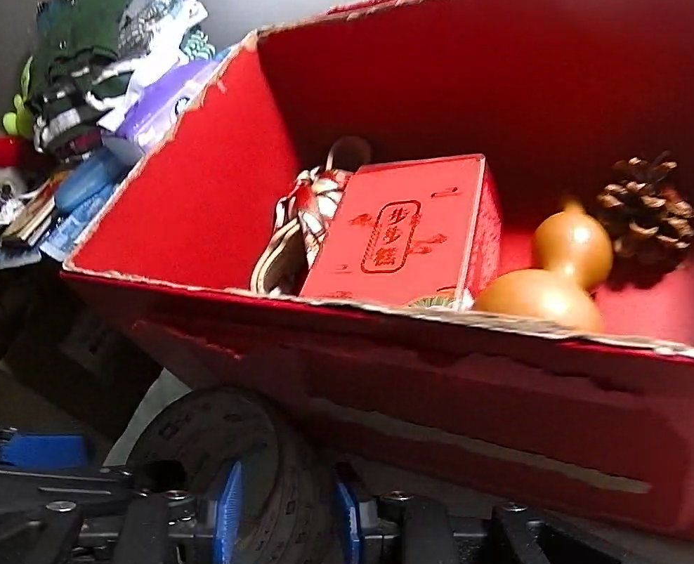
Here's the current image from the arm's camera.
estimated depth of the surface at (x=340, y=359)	0.139 m
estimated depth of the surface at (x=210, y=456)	0.204 m
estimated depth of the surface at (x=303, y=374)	0.163 m
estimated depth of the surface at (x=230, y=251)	0.287 m
